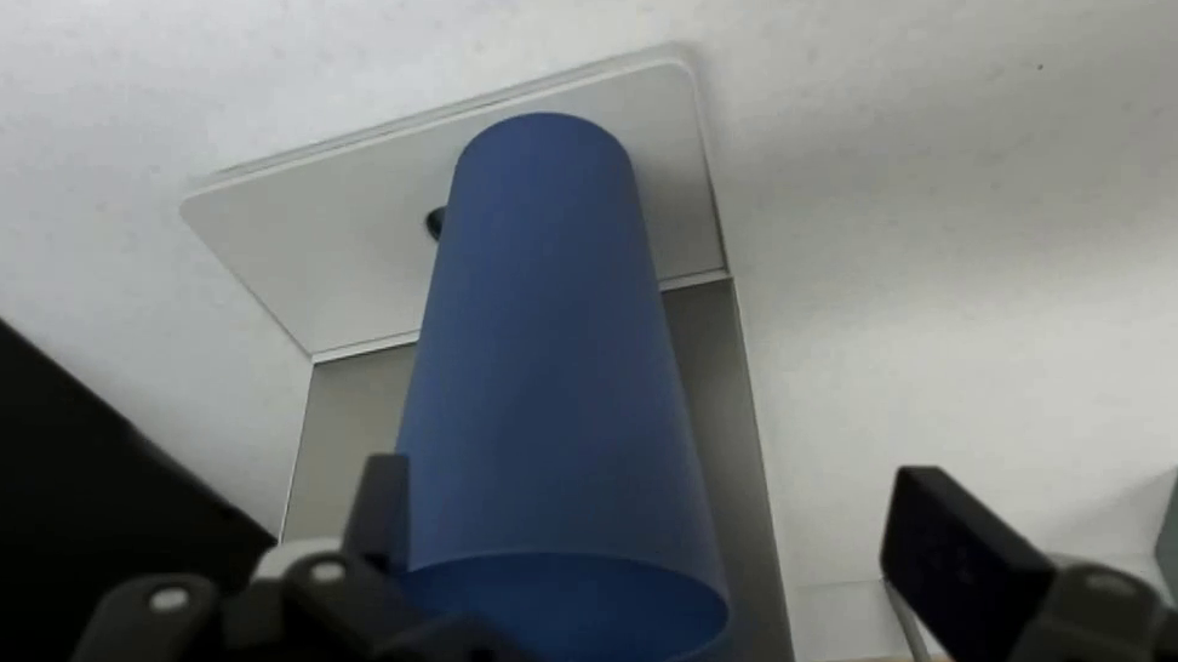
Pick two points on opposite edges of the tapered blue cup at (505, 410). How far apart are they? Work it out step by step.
True size ~ 7.4 cm
Opposite edges: (398, 434), (679, 374)
Size in pixels = sqrt((679 - 398)**2 + (434 - 374)**2) = 287 px
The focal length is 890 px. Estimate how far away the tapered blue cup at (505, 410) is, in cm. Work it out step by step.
Distance from the camera = focal length * true size / size in pixels = 890 * 7.4 / 287 = 22.9 cm
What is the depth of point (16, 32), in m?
0.28
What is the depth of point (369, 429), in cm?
35.3
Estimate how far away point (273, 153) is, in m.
0.32
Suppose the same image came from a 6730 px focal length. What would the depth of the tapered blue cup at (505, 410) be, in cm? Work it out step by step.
Distance from the camera = focal length * true size / size in pixels = 6730 * 7.4 / 287 = 173.5 cm
